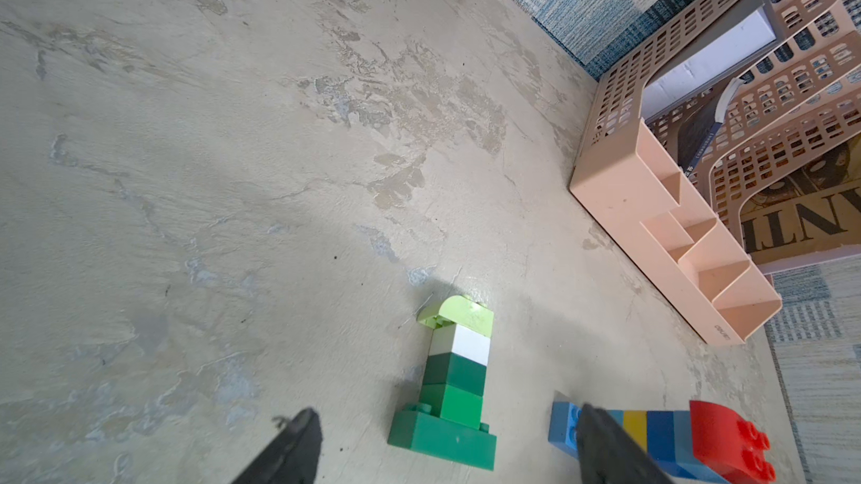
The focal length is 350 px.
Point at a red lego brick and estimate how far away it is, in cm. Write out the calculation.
Pixel: (731, 444)
Edges: (712, 469), (746, 421)
Apparent size = √((746 - 712)² + (469 - 421)²) = 59 px
Real size ≈ 3.5 cm
Distance from the camera = focal length × real size / apparent size = 350 × 3.5 / 59 = 20.8 cm
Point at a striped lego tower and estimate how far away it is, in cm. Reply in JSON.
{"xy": [439, 429], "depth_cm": 21.0}
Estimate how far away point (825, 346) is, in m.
0.657
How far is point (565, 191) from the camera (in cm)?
43.8
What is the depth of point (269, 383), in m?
0.198
